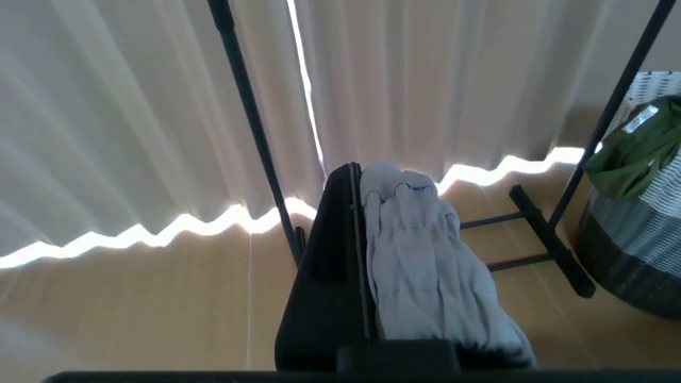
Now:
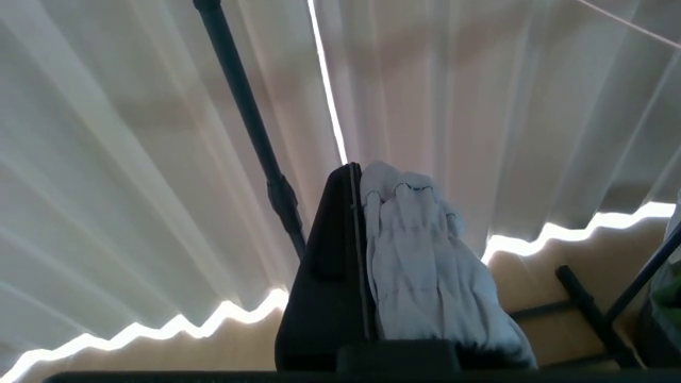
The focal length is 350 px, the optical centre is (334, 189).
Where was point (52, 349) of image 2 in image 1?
[2, 257]
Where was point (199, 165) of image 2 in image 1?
[149, 29]
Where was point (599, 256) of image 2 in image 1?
[551, 179]
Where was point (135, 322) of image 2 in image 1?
[92, 231]
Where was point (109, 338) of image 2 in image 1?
[62, 245]
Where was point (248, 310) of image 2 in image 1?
[205, 221]
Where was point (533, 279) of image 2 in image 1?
[487, 197]
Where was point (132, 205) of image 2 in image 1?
[81, 76]
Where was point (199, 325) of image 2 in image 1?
[156, 235]
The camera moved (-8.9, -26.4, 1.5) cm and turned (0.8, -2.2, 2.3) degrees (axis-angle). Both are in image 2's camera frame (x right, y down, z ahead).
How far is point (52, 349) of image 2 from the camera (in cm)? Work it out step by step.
Match in image 1: (2, 257)
Lens distortion: small
Without the rotation = (2, 257) rotated by (-0.8, 2.2, -2.3) degrees = (29, 272)
Parallax in y = 272 − 349 = -77 px
Pixels from centre = 272 − 189 = 83 px
Depth = (focal length × move down − pixels from centre × move ahead) / parallax = (350 × (-26.4) − 83 × 1.5) / (-77) = (-9240 − 124.5) / (-77) = -9364.5 / (-77) = 121.6 cm
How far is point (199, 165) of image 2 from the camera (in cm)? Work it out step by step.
Match in image 1: (149, 29)
Lens distortion: small
Without the rotation = (149, 29) rotated by (-0.8, 2.2, -2.3) degrees = (161, 45)
Parallax in y = 45 − 165 = -120 px
Pixels from centre = 45 − 189 = -144 px
Depth = (focal length × move down − pixels from centre × move ahead) / parallax = (350 × (-26.4) − (-144) × 1.5) / (-120) = (-9240 − (-216)) / (-120) = -9024 / (-120) = 75.2 cm
